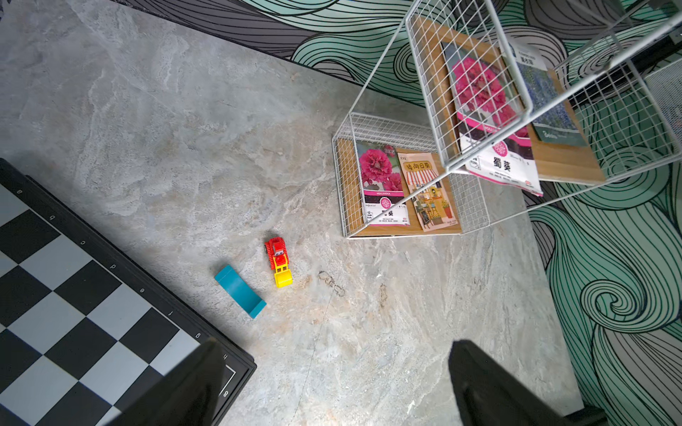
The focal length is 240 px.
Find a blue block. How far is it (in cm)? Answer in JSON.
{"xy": [240, 291], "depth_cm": 34.2}
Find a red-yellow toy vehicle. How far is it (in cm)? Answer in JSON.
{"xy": [278, 262], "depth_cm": 36.6}
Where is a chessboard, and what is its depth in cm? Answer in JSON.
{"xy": [74, 313], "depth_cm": 24.9}
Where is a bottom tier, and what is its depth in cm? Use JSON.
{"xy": [384, 185], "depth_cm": 50.7}
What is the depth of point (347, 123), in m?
0.520
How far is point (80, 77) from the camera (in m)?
0.347
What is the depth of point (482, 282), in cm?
55.4
